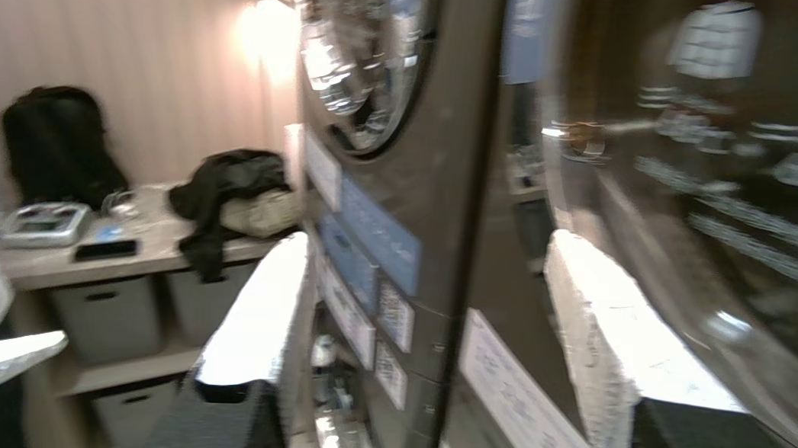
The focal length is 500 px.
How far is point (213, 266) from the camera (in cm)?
131.5
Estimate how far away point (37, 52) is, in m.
1.29
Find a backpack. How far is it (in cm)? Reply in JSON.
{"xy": [65, 171], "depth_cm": 124.9}
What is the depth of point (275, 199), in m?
1.31
